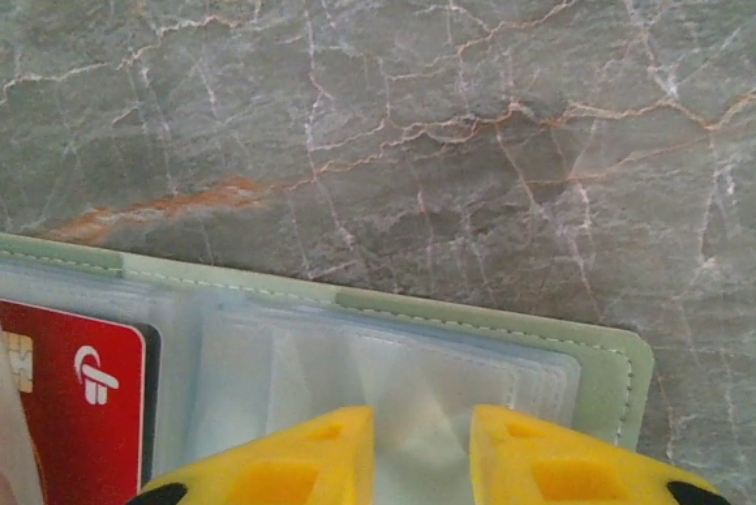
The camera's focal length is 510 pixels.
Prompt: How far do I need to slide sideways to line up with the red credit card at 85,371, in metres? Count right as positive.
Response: -0.061

